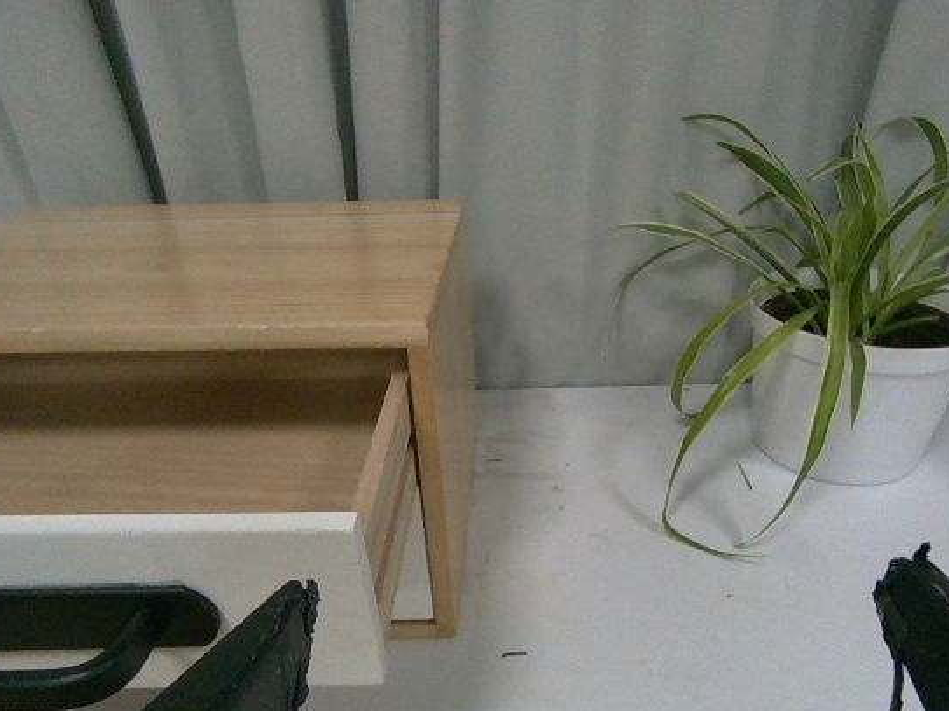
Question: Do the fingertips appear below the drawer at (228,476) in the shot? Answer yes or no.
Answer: Yes.

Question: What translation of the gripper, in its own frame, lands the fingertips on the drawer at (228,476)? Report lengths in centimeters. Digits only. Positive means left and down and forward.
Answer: (15.9, 13.7, 23.0)

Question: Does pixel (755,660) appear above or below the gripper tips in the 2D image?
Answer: Below.

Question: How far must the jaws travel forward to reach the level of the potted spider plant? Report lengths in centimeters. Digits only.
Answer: 34.8

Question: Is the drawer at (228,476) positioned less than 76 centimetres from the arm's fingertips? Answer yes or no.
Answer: Yes.

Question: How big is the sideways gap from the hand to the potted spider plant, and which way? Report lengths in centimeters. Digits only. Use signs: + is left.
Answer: -22.2

